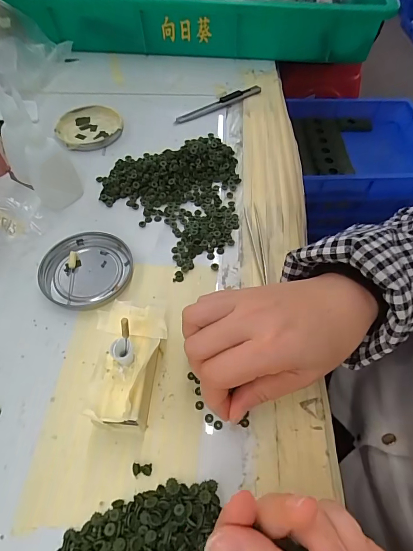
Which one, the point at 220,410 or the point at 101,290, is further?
the point at 101,290

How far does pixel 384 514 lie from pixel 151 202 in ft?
1.126

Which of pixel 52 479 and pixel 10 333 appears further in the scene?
pixel 10 333

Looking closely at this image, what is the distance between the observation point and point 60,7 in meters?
0.501

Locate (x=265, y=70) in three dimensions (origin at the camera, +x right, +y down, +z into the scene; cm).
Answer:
(8.7, -30.4, 51.7)

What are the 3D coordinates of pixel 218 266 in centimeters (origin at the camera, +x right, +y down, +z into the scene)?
(1.1, -0.8, 31.6)

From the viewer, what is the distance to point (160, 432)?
0.785 feet

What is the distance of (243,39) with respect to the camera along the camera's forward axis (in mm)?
498

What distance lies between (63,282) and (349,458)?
1.018 feet

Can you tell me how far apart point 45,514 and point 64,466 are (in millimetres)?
27

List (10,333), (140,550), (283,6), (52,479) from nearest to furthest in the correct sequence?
1. (140,550)
2. (52,479)
3. (10,333)
4. (283,6)

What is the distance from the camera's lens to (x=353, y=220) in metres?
0.982

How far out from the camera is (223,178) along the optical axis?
0.378 m

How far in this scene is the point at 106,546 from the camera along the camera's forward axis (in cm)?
19.5

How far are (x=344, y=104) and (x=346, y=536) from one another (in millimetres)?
1175

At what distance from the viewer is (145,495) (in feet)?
0.703

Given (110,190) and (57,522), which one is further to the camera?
(110,190)

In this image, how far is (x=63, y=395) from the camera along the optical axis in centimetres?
25.3

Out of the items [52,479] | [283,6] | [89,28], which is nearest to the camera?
[52,479]

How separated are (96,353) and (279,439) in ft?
0.485

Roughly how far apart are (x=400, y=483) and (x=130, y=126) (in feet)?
1.551

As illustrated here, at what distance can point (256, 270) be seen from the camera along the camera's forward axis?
12.25 inches

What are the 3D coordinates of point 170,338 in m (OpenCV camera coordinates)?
(-0.028, 0.050, 0.275)
